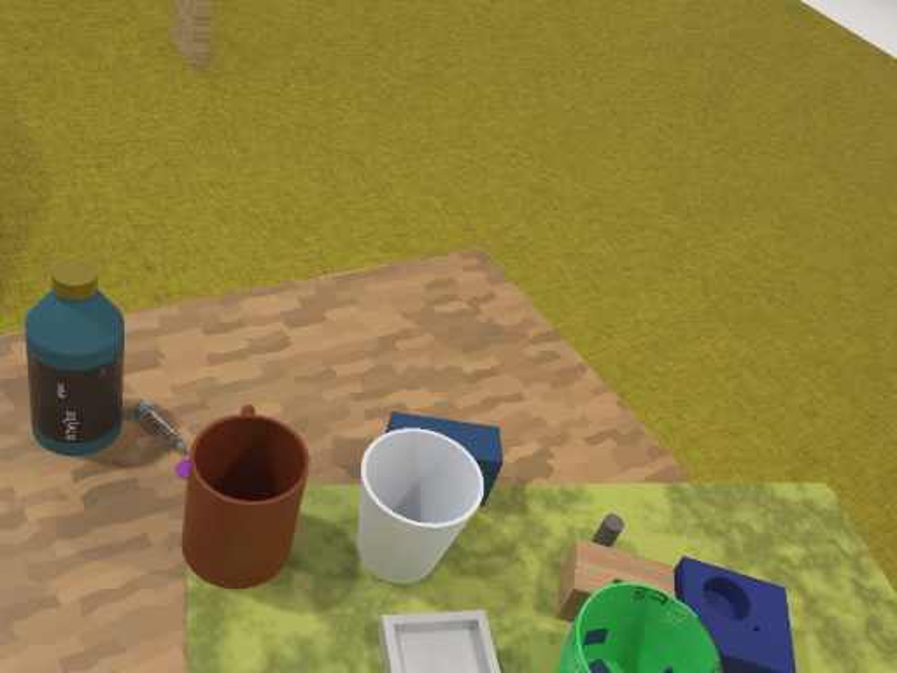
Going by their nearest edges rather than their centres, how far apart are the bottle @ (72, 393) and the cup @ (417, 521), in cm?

19.5

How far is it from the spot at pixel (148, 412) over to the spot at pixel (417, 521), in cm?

23.5

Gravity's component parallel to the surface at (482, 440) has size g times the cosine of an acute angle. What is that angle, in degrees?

90

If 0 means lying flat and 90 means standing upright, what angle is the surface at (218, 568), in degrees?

90

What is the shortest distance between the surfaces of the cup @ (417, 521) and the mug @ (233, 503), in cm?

3.8

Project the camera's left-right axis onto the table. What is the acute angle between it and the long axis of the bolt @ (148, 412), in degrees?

42

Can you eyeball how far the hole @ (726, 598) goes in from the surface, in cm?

2.0

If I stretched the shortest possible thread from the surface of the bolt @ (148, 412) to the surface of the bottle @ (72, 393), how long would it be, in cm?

0.9

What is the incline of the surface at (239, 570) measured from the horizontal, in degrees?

90

